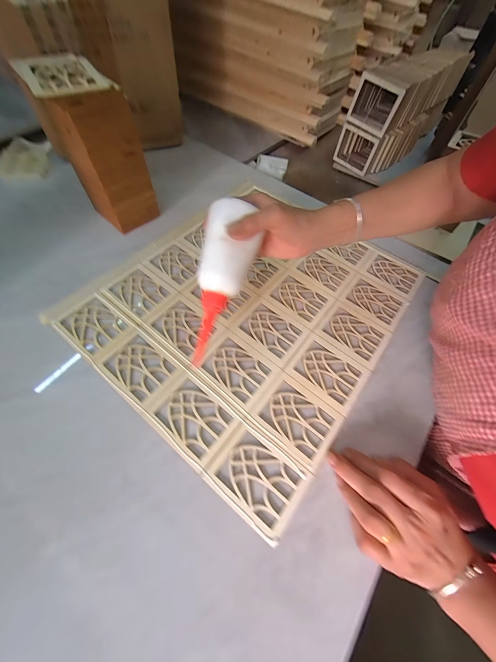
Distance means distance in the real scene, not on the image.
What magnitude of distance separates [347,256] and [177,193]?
335 millimetres

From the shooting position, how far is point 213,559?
0.216 meters

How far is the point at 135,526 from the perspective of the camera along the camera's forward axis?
0.220 metres

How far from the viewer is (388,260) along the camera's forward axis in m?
0.408

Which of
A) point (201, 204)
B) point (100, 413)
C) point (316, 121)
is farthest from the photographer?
point (316, 121)

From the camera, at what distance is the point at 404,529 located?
20.5 centimetres

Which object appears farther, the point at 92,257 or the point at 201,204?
the point at 201,204

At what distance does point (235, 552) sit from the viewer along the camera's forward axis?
0.720 ft

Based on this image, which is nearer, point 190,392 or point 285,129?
point 190,392

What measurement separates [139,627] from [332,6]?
84.3 cm

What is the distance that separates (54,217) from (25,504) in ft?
1.367

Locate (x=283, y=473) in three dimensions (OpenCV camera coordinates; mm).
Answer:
(35, 142, 247)

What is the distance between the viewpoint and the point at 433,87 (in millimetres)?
518

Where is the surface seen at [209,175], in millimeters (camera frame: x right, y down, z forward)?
(-80, -317, 507)

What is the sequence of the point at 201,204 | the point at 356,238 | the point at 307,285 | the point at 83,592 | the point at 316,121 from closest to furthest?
the point at 83,592 → the point at 356,238 → the point at 307,285 → the point at 201,204 → the point at 316,121

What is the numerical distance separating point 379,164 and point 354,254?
0.293m

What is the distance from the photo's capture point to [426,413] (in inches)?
11.47

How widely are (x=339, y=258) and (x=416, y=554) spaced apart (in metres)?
0.360

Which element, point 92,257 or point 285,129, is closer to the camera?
point 92,257

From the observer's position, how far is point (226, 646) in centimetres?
18.9

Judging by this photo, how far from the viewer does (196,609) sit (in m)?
0.198

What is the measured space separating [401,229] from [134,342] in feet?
1.200

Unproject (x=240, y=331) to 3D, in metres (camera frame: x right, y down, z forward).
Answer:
(-0.009, 0.001, 0.325)
